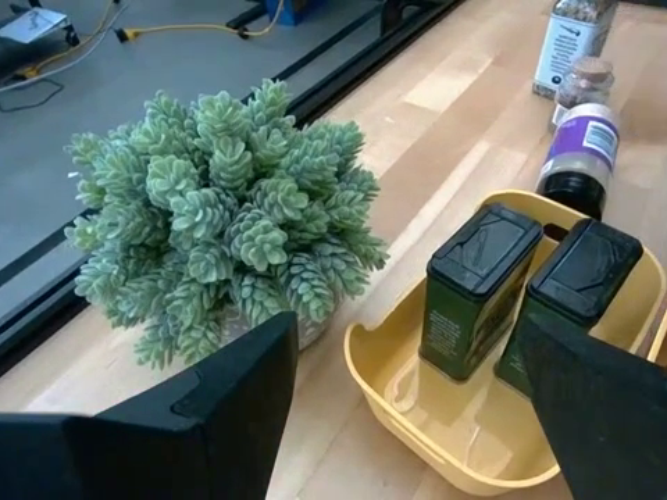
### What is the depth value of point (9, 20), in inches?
Approx. 105.3 inches.

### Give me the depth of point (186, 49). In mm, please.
Approx. 2539 millimeters.

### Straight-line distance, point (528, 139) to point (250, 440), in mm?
Approx. 387 millimeters.

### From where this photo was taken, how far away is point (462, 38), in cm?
Approx. 52.6 centimeters.

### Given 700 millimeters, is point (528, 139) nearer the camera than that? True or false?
True.

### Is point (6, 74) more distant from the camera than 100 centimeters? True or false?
True.

